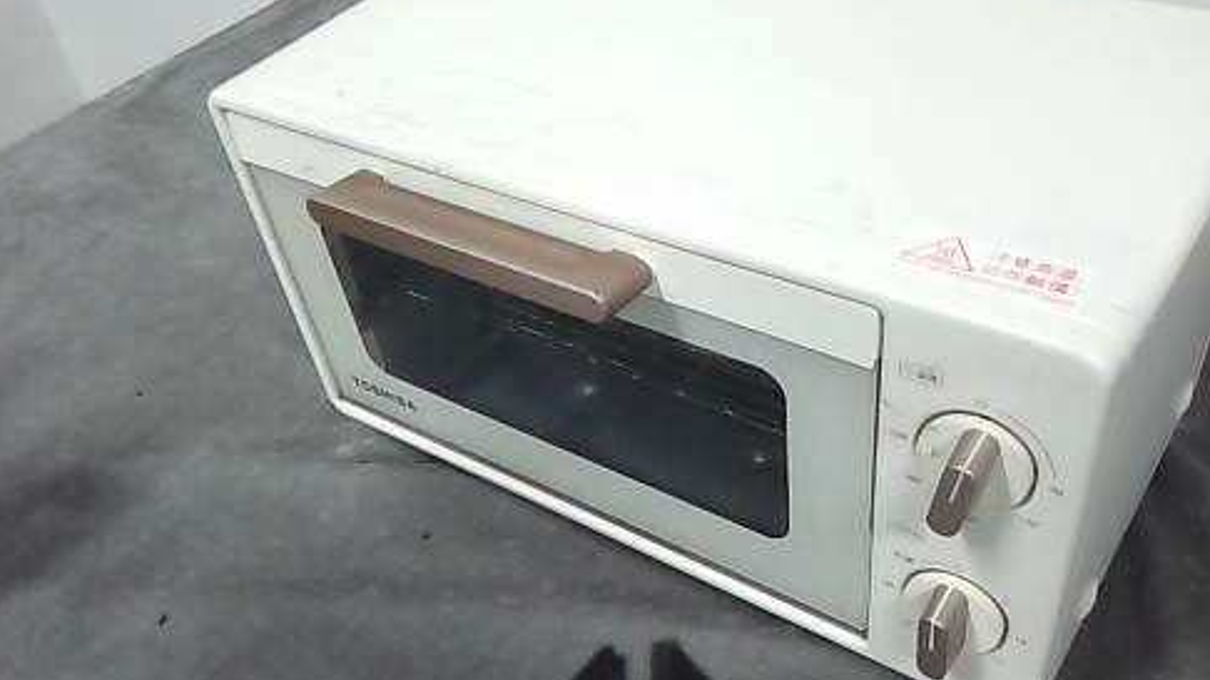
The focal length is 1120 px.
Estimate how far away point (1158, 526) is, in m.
0.49
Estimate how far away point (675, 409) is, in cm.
41.7
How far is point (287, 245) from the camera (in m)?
0.52
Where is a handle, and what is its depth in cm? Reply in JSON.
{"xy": [576, 280], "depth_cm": 36.0}
